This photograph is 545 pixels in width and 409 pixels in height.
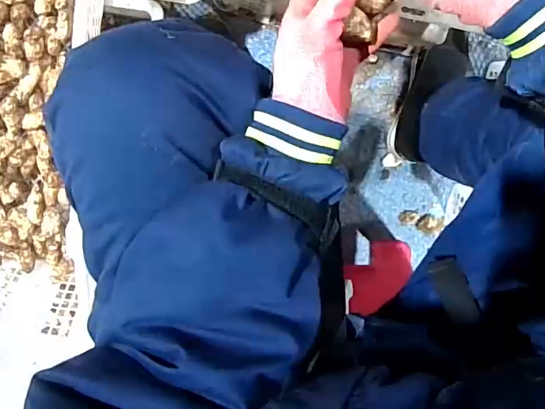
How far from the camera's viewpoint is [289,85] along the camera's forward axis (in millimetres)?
331

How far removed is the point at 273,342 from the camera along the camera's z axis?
0.306m

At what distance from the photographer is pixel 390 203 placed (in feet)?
2.796

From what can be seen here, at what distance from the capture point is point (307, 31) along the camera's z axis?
12.70 inches

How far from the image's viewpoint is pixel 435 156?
62.6 centimetres

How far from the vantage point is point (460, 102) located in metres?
0.550

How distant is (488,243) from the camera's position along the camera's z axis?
17.06 inches

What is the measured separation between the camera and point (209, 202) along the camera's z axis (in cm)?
29.9

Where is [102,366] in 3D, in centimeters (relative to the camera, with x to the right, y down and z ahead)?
(-11.1, 10.6, 28.7)

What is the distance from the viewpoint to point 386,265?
825 millimetres
